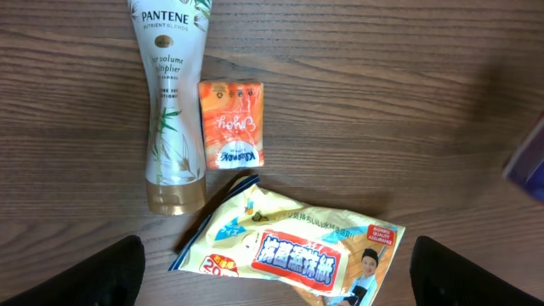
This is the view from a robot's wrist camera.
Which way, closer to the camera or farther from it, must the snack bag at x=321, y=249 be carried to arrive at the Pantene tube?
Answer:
Closer.
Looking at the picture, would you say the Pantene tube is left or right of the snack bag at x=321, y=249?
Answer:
Left.
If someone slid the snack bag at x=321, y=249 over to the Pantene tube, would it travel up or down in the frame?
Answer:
Up.
